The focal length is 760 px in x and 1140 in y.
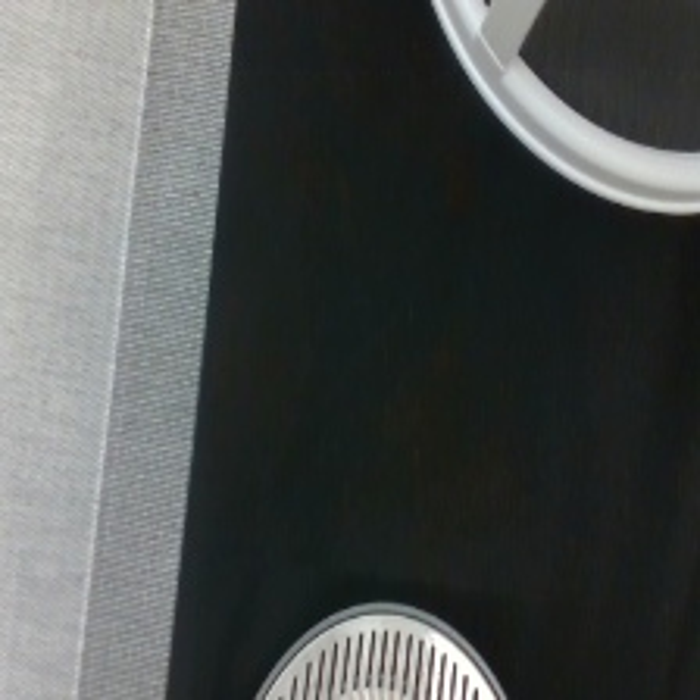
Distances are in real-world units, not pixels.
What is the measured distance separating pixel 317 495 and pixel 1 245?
0.177 meters

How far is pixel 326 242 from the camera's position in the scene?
0.398 m

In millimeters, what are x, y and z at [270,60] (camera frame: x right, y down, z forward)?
(-48, -101, 403)

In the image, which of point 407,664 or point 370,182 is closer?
point 407,664

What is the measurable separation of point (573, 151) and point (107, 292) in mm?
240

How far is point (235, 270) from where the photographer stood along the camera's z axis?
393 millimetres

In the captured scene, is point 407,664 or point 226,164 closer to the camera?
point 407,664

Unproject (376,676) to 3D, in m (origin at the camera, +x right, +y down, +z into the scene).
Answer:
(0.007, 0.102, 0.361)

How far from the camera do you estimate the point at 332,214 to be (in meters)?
0.400

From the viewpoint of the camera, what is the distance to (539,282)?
407mm

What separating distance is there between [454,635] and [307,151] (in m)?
0.179

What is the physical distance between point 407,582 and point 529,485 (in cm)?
7.2

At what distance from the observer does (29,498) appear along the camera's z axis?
1.237 feet

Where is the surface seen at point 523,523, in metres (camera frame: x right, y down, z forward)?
(0.084, 0.060, 0.397)

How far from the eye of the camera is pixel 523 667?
39.2 cm

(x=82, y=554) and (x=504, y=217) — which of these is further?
(x=504, y=217)

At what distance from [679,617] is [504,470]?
0.339ft

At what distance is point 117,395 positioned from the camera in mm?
384

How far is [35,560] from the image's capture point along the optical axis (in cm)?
37.5

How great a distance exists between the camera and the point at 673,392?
0.410 m

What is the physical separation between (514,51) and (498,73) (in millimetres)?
21
